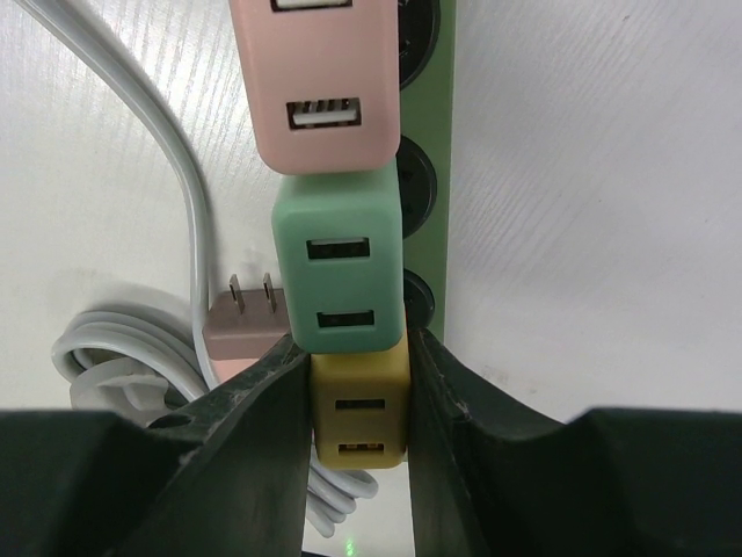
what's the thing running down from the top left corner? a grey cable
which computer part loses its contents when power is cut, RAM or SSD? RAM
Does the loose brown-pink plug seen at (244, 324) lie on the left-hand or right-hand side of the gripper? left
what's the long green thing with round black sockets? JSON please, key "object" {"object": "power strip"}
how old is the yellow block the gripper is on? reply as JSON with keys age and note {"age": null, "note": "can't tell its age from a photo"}
